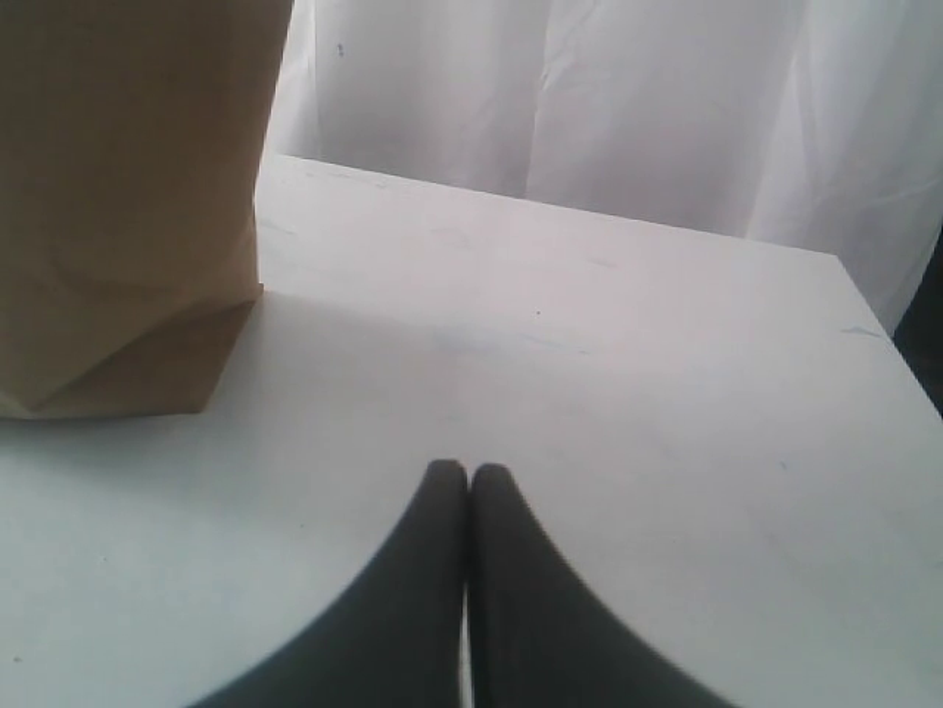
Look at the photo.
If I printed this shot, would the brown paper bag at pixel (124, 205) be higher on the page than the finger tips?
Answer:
Yes.
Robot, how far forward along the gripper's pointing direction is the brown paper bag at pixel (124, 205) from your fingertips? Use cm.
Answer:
It's 21.2 cm.
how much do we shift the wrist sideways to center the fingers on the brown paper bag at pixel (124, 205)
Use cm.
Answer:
Estimate: 14.5 cm left.
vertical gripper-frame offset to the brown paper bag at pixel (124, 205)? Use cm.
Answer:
Roughly 1.0 cm up.
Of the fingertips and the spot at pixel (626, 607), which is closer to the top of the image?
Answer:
The fingertips are nearer the top of the image than the spot at pixel (626, 607).
